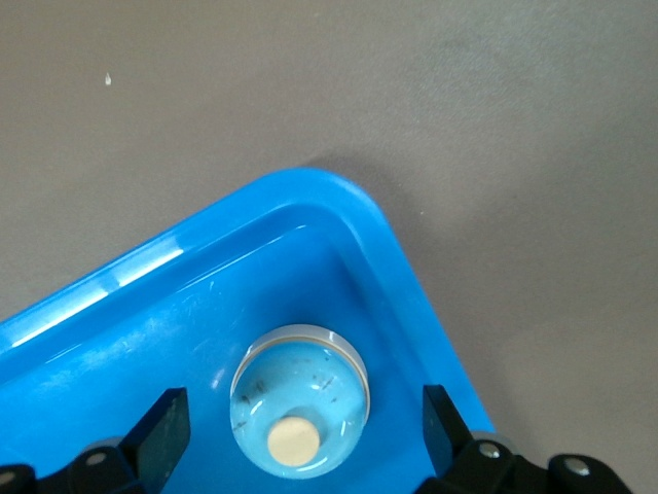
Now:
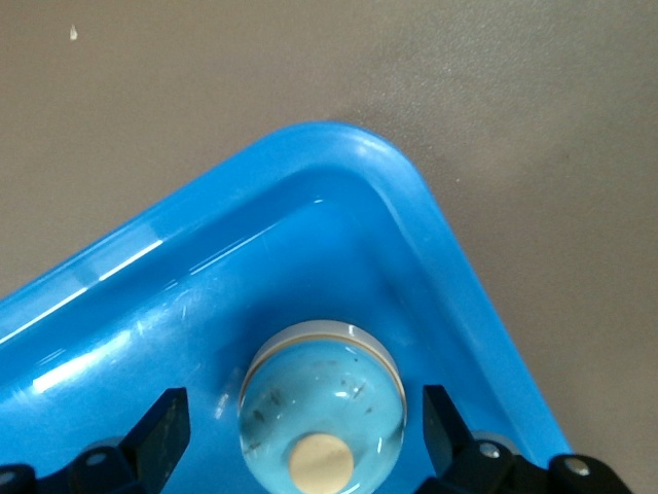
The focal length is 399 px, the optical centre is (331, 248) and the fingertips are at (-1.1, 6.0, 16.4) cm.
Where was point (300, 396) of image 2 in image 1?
[280, 386]
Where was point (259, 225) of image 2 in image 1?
[254, 245]
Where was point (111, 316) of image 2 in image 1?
[127, 314]
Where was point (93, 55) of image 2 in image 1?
[123, 97]
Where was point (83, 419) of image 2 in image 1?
[102, 398]
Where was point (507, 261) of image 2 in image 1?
[461, 282]
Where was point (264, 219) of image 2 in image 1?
[259, 241]
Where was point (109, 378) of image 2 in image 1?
[125, 364]
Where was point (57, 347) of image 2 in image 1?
[80, 340]
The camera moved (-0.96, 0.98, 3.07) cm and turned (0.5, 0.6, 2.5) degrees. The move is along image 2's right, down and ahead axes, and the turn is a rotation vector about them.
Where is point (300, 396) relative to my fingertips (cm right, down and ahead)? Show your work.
In image 1: (280, 386)
Lens distortion: small
Without the rotation = (280, 386) rotated by (-0.5, -0.6, -2.5) degrees = (282, 392)
Shift in x = 282 − 300 = -18 px
Pixels from centre = 282 − 331 = -49 px
Depth = (focal length × move right − pixels from centre × move ahead) ÷ shift = (399 × (-0.96) − (-49) × 3.07) ÷ (-18) = (-383.04 − (-150.43)) ÷ (-18) = -232.61 ÷ (-18) = 12.9 cm
Right of the camera = (x − centre x) × depth ÷ focal length = (300 − 331) × 12.9 ÷ 399 = -1.0 cm
Down from the camera = (y − centre y) × depth ÷ focal length = (396 − 248) × 12.9 ÷ 399 = 4.8 cm
Offset = (right, down, depth) − fingertips = (-1.0, 4.8, 12.9) − (-1.1, 6.0, 16.4) = (0.1, -1.2, -3.5) cm
Between the fingers? maybe
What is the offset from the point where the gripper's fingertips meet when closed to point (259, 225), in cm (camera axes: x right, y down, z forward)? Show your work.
In image 1: (254, 245)
Lens distortion: small
Without the rotation = (254, 245) rotated by (-0.5, -0.6, -2.5) degrees = (250, 252)
Shift in y = 252 − 225 = 27 px
Pixels from centre = 252 − 248 = 4 px
Depth = (focal length × move down − pixels from centre × move ahead) ÷ shift = (399 × 0.98 − 4 × 3.07) ÷ 27 = (391.02 − 12.28) ÷ 27 = 378.74 ÷ 27 = 14.0 cm
Right of the camera = (x − centre x) × depth ÷ focal length = (259 − 331) × 14.0 ÷ 399 = -2.5 cm
Down from the camera = (y − centre y) × depth ÷ focal length = (225 − 248) × 14.0 ÷ 399 = -0.8 cm
Offset = (right, down, depth) − fingertips = (-2.5, -0.8, 14.0) − (-1.1, 6.0, 16.4) = (-1.4, -6.8, -2.4) cm
Between the fingers? no
